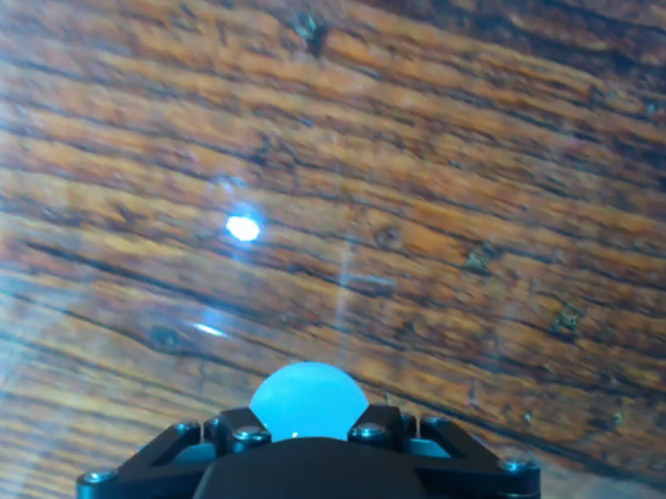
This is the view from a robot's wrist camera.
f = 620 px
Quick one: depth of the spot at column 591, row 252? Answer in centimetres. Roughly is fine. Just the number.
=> 40
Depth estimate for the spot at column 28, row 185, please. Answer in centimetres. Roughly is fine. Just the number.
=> 40
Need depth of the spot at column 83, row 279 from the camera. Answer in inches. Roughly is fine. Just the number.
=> 17
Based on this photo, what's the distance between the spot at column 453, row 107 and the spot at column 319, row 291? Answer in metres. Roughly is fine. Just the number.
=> 0.15
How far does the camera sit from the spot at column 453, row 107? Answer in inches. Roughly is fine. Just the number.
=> 14
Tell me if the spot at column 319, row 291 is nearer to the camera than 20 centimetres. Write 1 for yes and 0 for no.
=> 0
